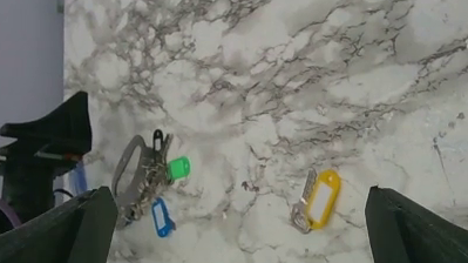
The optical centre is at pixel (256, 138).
Please determine the vector pointing from the gripper's fingertips to the green tag, with components in centimetres along the camera axes (x right, y down, z forward).
Answer:
(-8.0, 1.1, 37.3)
